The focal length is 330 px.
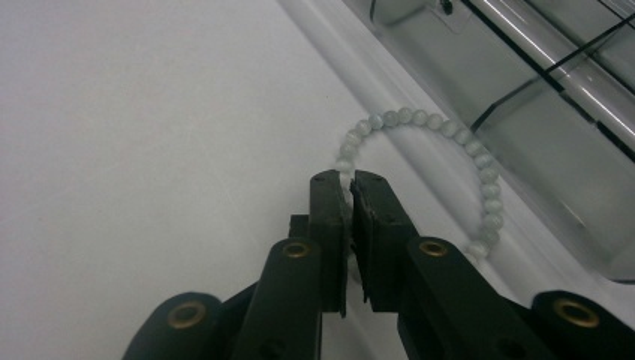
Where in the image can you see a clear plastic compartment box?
[539, 128]

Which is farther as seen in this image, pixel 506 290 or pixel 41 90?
pixel 41 90

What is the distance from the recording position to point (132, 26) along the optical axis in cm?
14.2

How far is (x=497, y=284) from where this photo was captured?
0.104 m

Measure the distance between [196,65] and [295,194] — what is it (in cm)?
7.0

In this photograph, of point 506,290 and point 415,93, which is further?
point 415,93

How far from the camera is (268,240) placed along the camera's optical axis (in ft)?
0.360

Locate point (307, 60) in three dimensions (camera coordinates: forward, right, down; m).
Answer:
(0.135, -0.004, -0.049)

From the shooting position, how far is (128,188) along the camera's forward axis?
11.6 cm

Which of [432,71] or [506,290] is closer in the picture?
[506,290]

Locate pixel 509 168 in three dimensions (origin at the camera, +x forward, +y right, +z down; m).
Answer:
(0.116, 0.069, -0.004)

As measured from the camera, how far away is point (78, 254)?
10.9 centimetres

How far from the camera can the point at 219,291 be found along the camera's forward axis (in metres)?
0.104

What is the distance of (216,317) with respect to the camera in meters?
0.054

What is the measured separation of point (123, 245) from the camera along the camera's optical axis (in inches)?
4.31

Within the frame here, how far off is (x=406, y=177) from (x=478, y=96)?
1.76 inches

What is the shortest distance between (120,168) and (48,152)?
3.0 cm

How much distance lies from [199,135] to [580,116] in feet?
0.474
